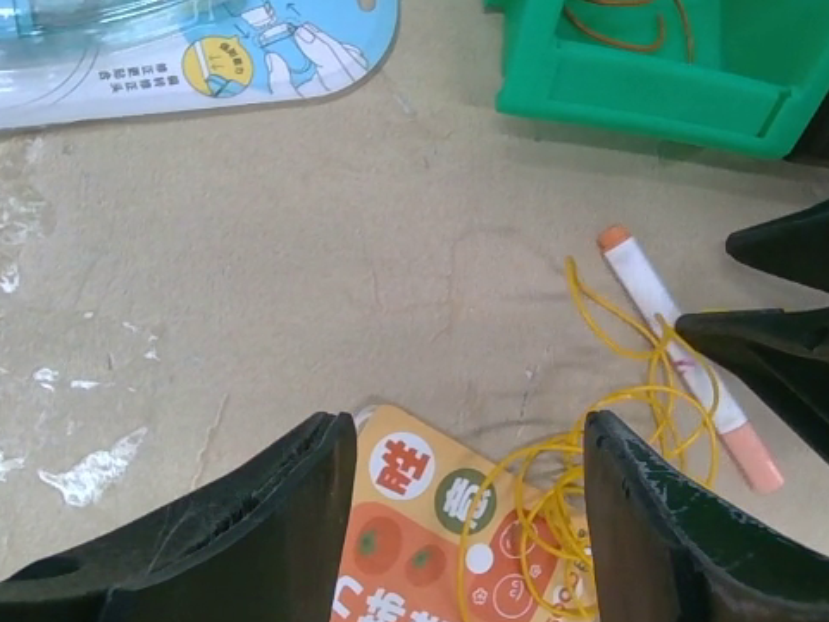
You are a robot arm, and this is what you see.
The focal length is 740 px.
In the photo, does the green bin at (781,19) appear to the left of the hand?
no
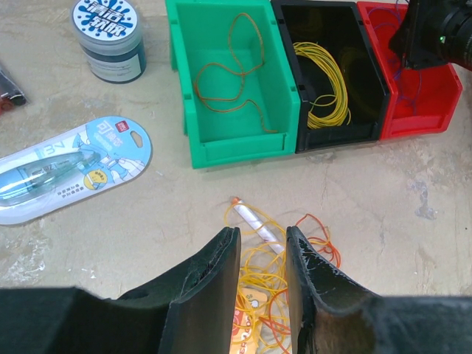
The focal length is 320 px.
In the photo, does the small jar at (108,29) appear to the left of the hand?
yes
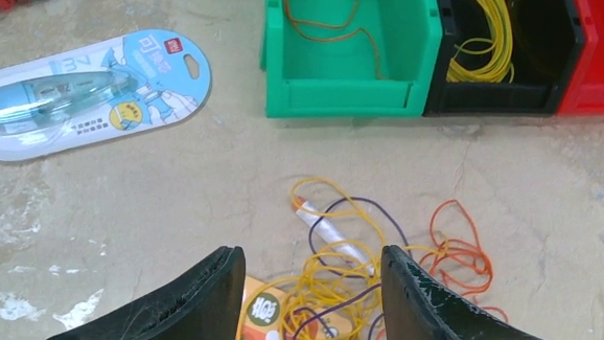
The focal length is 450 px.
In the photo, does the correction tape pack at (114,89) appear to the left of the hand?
yes
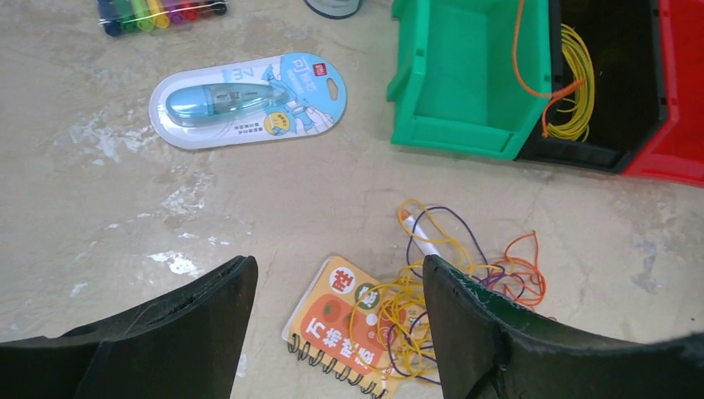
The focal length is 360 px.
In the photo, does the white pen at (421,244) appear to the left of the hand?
no
